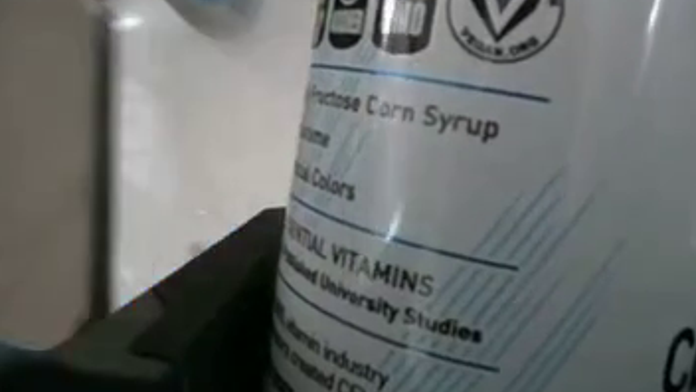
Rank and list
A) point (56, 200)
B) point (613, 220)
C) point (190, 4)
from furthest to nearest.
1. point (56, 200)
2. point (190, 4)
3. point (613, 220)

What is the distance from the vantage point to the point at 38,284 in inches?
55.59

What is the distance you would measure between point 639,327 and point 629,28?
0.03 metres

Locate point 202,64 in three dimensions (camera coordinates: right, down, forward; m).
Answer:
(-0.094, -0.086, 0.421)

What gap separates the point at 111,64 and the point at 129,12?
0.04 metres

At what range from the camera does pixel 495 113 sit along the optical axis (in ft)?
0.21

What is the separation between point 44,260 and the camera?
1421mm

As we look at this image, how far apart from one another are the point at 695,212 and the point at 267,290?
0.187 ft

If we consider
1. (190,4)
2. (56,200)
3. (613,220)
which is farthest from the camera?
(56,200)

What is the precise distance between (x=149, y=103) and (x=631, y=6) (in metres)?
0.40

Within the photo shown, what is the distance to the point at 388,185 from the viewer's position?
6.8 cm

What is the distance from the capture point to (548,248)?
0.209ft

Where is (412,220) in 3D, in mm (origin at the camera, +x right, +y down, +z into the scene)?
(7, 2, 67)

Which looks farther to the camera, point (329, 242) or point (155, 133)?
point (155, 133)

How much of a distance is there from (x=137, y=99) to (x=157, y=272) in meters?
0.12

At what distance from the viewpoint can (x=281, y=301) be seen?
8.2 centimetres

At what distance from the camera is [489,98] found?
2.50 inches

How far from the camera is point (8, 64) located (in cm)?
161.7

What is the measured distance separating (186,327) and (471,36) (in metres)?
0.04

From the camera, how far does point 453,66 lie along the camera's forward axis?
0.07 meters

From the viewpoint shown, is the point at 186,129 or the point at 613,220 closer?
the point at 613,220

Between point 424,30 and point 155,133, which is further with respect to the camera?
point 155,133

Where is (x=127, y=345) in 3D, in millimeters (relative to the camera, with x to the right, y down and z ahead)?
(-21, 14, 65)
